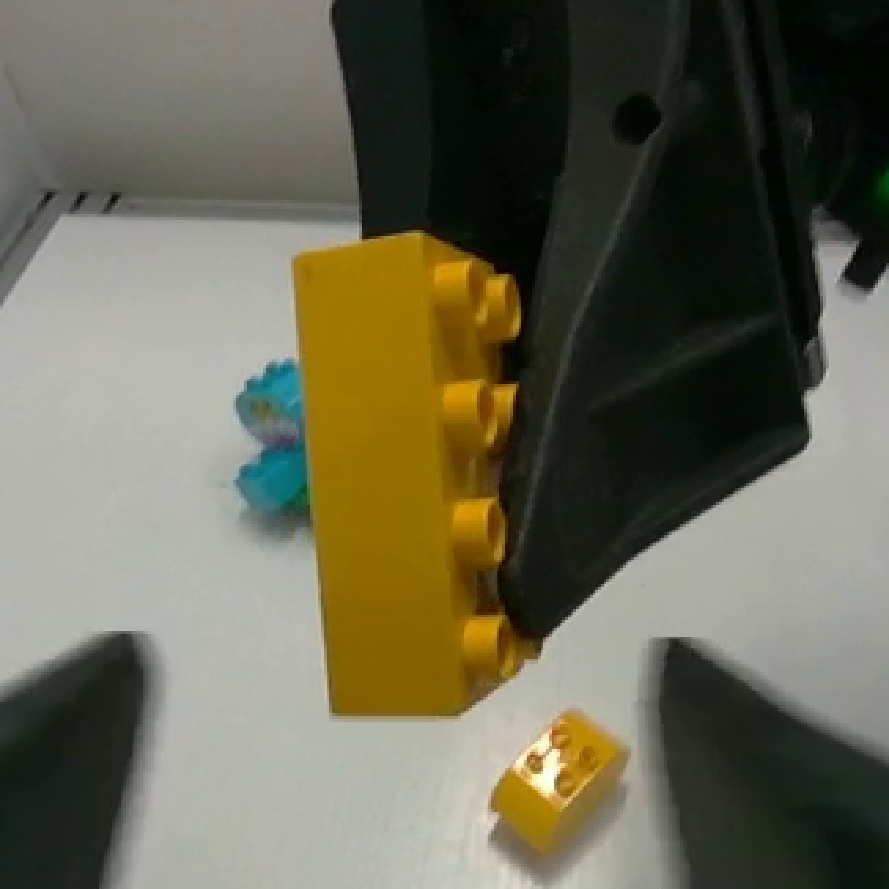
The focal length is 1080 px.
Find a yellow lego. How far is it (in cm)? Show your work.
Position in the image: (547, 794)
Edges: (514, 831), (603, 734)
Size in pixels = sqrt((603 - 514)^2 + (831 - 734)^2) = 132 px
Actual size ≈ 5.9 cm
Distance = focal length * actual size / size in pixels = 1080 * 5.9 / 132 = 48.3 cm
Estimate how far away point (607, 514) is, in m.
0.17
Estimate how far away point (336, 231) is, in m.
0.80
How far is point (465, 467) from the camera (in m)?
0.15
